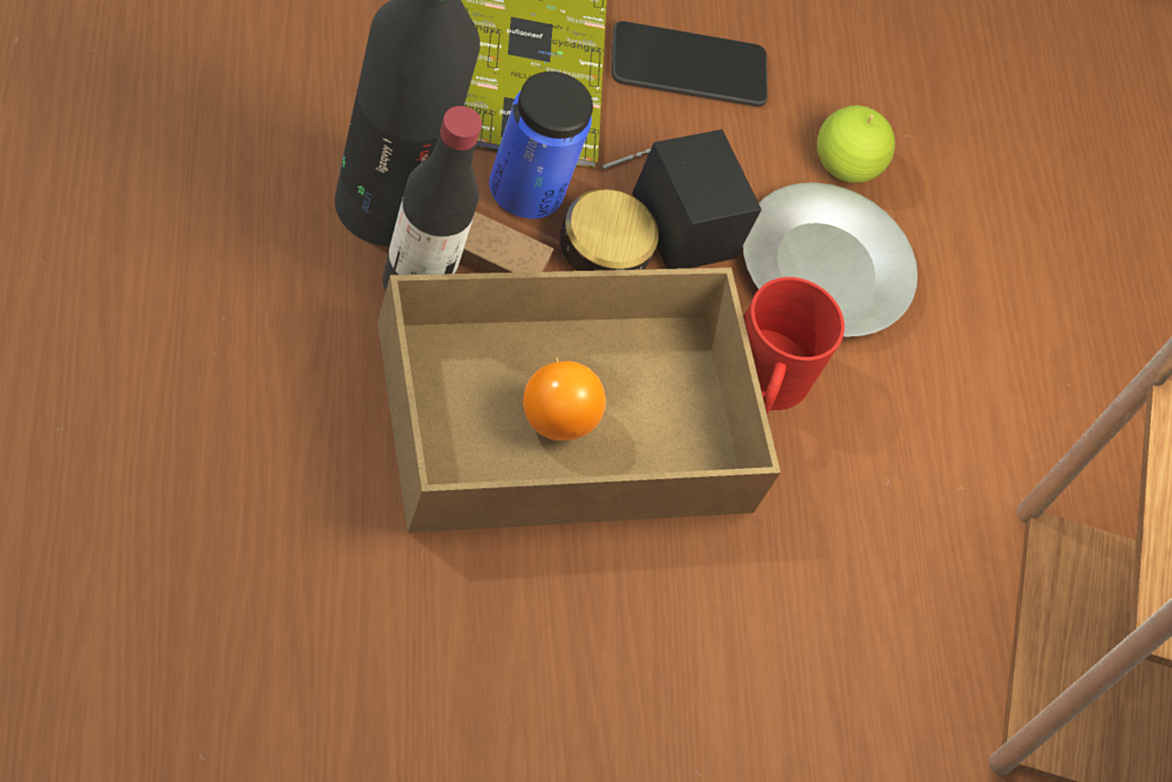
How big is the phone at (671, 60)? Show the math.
Actual size ~ 15.3 cm
Edges: (613, 50), (766, 77)
Size in the image = sqrt((766 - 613)**2 + (77 - 50)**2) = 155 px
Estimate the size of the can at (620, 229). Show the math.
Actual size ~ 8.6 cm
Edges: (561, 229), (656, 229)
Size in the image = 656 - 561 = 95 px
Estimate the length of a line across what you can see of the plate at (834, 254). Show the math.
Actual size ~ 16.0 cm
Edges: (760, 213), (912, 298)
Size in the image = sqrt((912 - 760)**2 + (298 - 213)**2) = 174 px
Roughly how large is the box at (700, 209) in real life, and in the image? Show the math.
Actual size ~ 12.2 cm
Edges: (668, 139), (724, 260)
Size in the image = sqrt((724 - 668)**2 + (260 - 139)**2) = 133 px
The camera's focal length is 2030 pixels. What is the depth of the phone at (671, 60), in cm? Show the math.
Distance from the camera = focal length * actual size / size in the image = 2030 * 15.3 / 155 = 200.4 cm
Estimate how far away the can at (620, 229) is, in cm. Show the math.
Distance from the camera = focal length * actual size / size in the image = 2030 * 8.6 / 95 = 183.8 cm
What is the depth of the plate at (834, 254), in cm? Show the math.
Distance from the camera = focal length * actual size / size in the image = 2030 * 16.0 / 174 = 186.7 cm
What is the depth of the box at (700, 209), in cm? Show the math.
Distance from the camera = focal length * actual size / size in the image = 2030 * 12.2 / 133 = 186.2 cm
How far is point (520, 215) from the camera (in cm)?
182.3
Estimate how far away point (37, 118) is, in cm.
176.7
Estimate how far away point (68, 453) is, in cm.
161.7
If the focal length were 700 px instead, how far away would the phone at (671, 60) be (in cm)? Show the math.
Distance from the camera = focal length * actual size / size in the image = 700 * 15.3 / 155 = 69.1 cm
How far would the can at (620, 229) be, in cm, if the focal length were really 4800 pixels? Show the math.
Distance from the camera = focal length * actual size / size in the image = 4800 * 8.6 / 95 = 434.5 cm
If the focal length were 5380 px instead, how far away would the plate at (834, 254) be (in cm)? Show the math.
Distance from the camera = focal length * actual size / size in the image = 5380 * 16.0 / 174 = 494.7 cm
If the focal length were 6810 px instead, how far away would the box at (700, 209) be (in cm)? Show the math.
Distance from the camera = focal length * actual size / size in the image = 6810 * 12.2 / 133 = 624.7 cm
